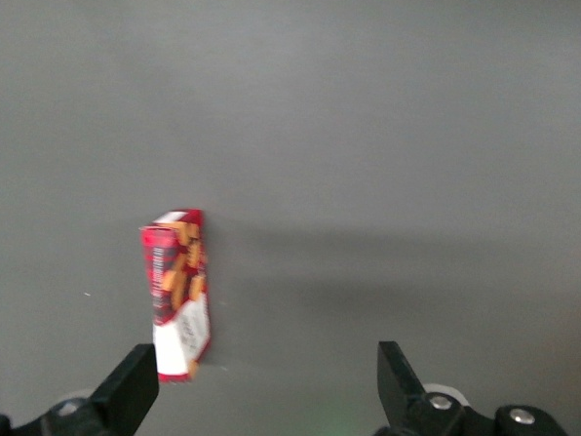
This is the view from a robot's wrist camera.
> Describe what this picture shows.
A small red and white box with pictures of golden-brown food on it sits on a plain gray surface, with two black gripper fingers reaching in from the bottom corners.
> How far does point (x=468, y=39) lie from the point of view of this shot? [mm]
465 mm
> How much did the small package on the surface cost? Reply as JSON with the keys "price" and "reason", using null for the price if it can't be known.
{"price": null, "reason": "The photo doesn't show what the package cost."}
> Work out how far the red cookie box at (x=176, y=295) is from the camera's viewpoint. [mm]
483 mm
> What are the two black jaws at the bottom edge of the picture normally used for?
Gripping and holding objects.
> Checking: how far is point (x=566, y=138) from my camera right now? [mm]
485 mm
